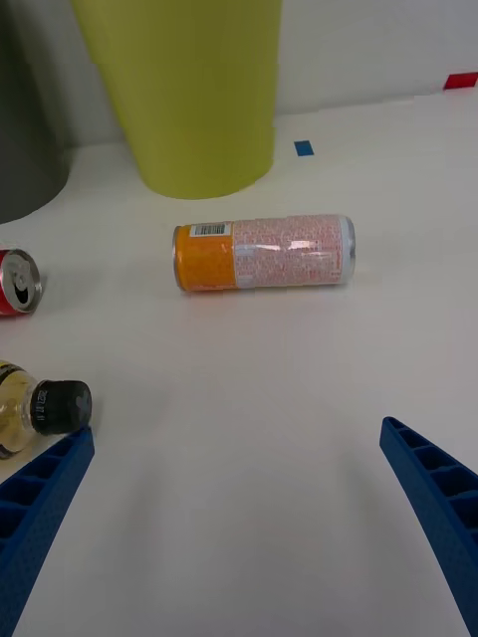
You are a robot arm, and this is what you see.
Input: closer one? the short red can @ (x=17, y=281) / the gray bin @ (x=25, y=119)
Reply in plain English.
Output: It's the short red can.
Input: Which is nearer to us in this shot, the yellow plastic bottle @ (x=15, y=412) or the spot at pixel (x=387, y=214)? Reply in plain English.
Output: Going with the yellow plastic bottle @ (x=15, y=412).
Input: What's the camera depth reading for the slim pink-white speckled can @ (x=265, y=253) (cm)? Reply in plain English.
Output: 28.3cm, roughly.
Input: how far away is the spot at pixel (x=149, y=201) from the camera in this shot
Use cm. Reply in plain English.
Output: 42.9cm, roughly.
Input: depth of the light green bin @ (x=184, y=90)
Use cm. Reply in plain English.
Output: About 33.4cm.
